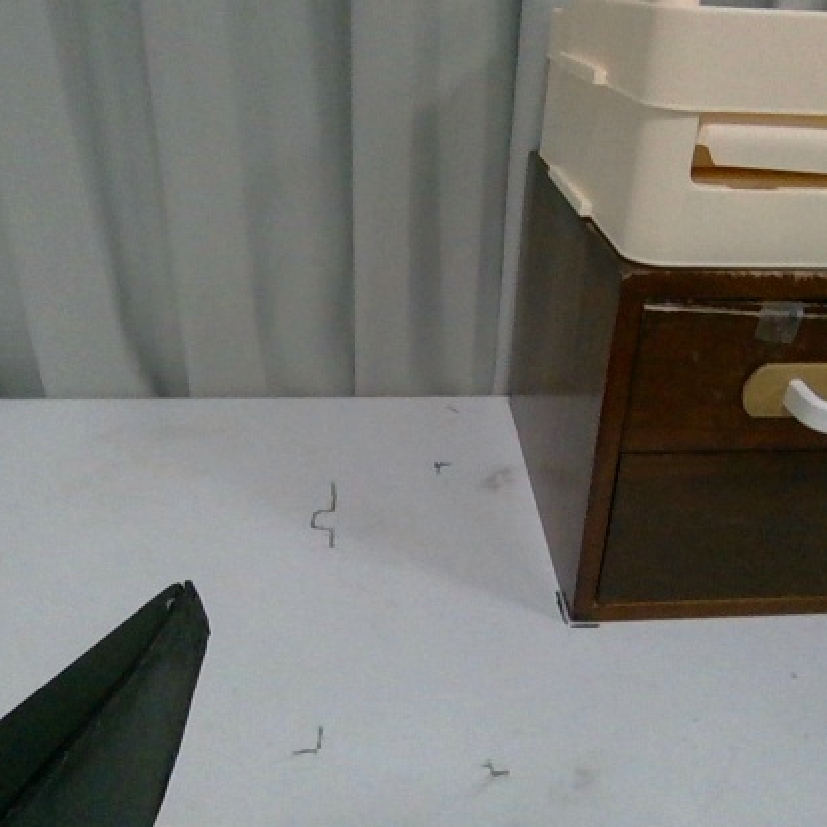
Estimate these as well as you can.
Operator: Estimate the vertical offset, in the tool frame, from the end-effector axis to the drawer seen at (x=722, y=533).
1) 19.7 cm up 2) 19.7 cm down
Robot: 2
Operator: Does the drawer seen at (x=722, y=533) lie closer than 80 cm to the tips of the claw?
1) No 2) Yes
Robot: 2
